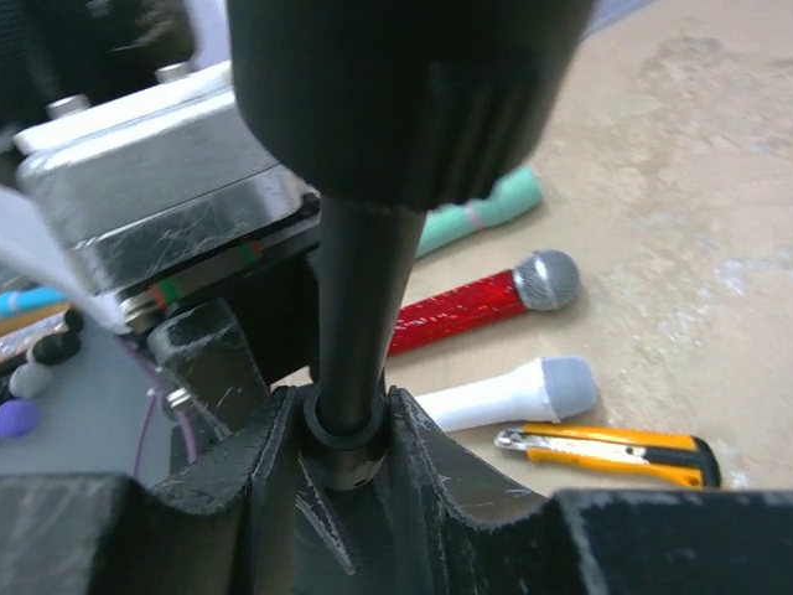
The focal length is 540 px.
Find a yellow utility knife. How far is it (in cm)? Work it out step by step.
Pixel: (673, 458)
Edge pixels: (606, 471), (613, 429)
Apparent span = sqrt((613 - 606)^2 + (471 - 429)^2) = 43 px
Real span ≈ 2.9 cm
Distance = focal length * real span / apparent span = 540 * 2.9 / 43 = 36.4 cm
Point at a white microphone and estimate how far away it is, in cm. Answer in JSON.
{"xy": [549, 391], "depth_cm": 38.1}
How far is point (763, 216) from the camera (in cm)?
41.5
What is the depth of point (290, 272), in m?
0.149
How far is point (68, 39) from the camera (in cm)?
14.1
